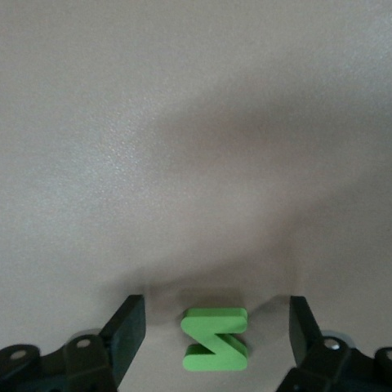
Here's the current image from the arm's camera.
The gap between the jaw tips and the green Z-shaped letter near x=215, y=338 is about 1.2 centimetres.
